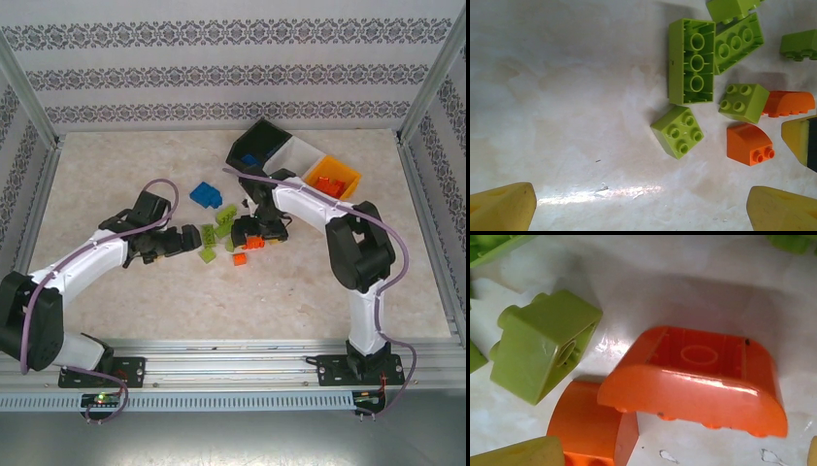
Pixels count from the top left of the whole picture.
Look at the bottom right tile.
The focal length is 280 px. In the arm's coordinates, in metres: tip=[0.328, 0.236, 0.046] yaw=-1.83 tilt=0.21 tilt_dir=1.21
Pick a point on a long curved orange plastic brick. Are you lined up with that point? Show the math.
Long curved orange plastic brick: at (695, 379)
Spot straight below the gripper: (702, 391)
Error right in the image ≈ 0.002 m
Error up in the image ≈ 0.026 m
Image right, in the arm's axes = (cos(yaw), sin(yaw)) = (cos(-1.83), sin(-1.83)) = (-0.256, -0.967)
Image up, in the arm's axes = (-sin(yaw), cos(yaw)) = (0.967, -0.256)
Move = error right × image right + error up × image up = 0.002 × (-0.256, -0.967) + 0.026 × (0.967, -0.256) = (0.025, -0.009) m
Goal = tip + move = (0.328, 0.236) + (0.025, -0.009) = (0.353, 0.227) m
Distance to move = √(0.025² + (-0.009)²) = 0.027 m
Lined up (within 0.02 m)? 0.027 ≥ 0.02, so no
